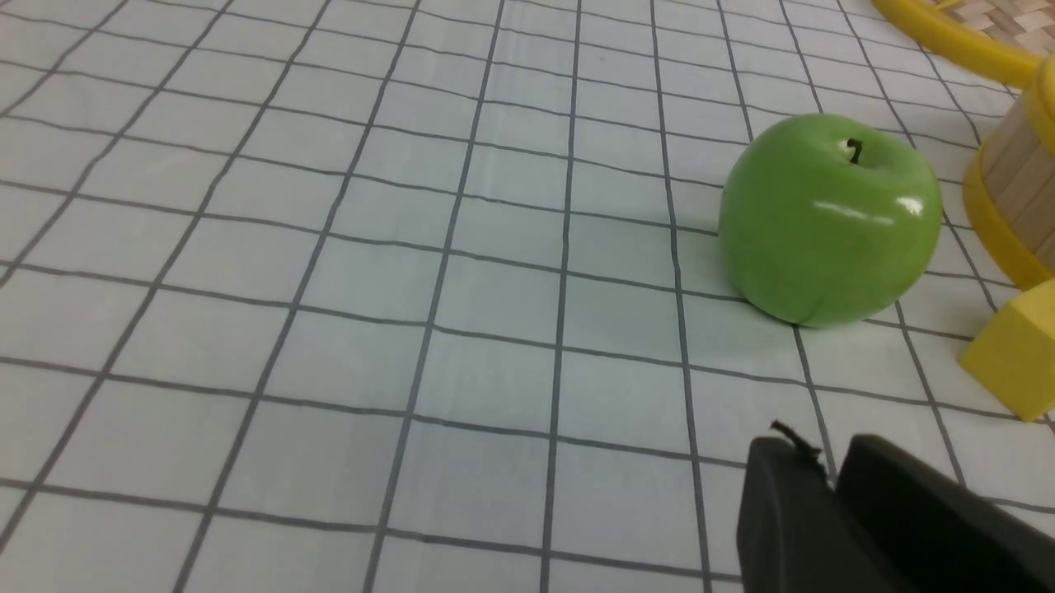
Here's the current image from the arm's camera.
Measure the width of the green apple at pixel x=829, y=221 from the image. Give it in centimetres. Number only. 7.7
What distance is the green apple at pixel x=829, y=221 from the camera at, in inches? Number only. 10.3
